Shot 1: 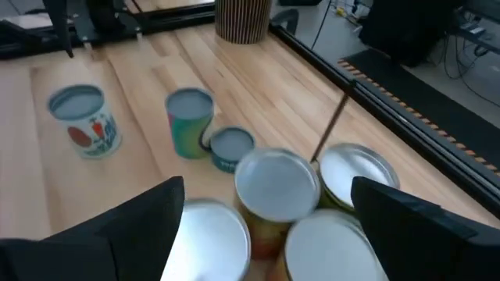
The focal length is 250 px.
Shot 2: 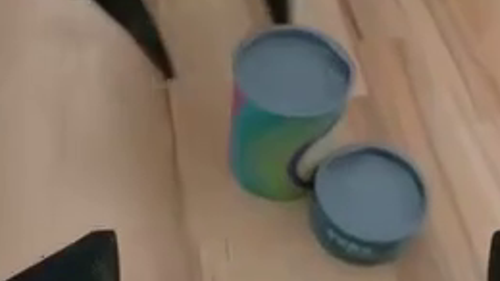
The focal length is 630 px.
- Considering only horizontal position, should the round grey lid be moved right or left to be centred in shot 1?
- left
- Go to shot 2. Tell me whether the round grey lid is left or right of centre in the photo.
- right
